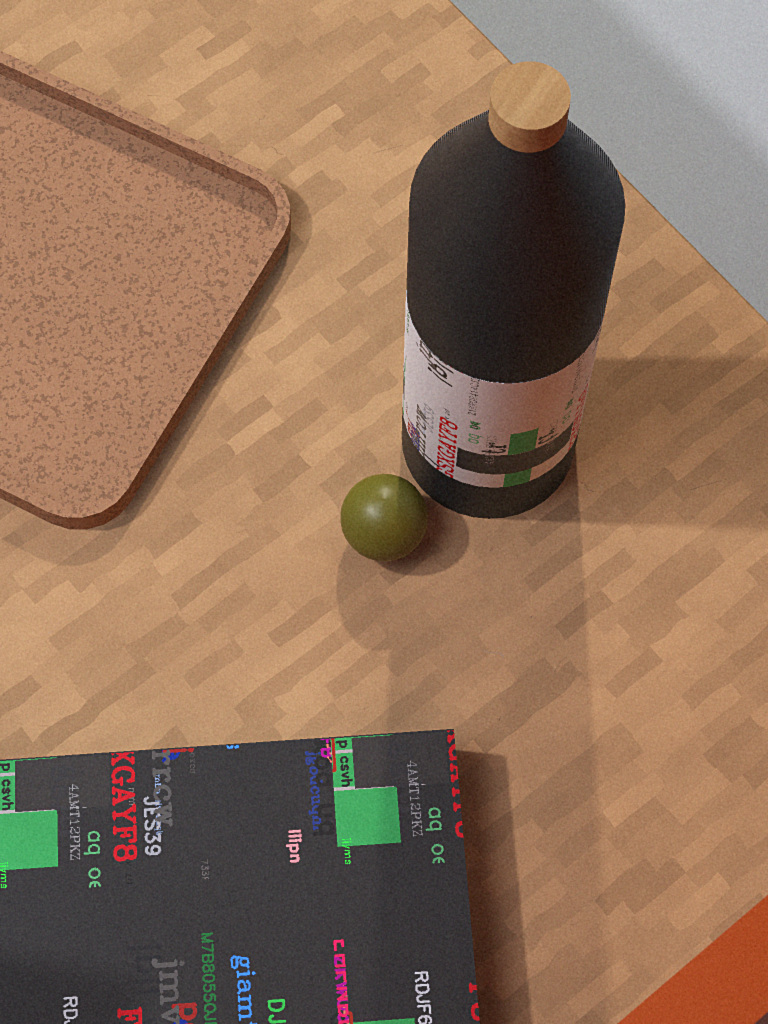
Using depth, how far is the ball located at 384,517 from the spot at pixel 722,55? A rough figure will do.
It comes to 46 inches.

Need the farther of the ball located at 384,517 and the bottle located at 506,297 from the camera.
That's the ball.

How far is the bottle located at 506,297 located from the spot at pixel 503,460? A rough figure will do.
It's about 6 inches.

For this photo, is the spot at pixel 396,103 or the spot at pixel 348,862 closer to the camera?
The spot at pixel 348,862 sits closer.

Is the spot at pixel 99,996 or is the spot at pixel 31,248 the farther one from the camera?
The spot at pixel 31,248 is further away.

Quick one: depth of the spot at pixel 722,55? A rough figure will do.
The camera is 81 inches from the spot at pixel 722,55.

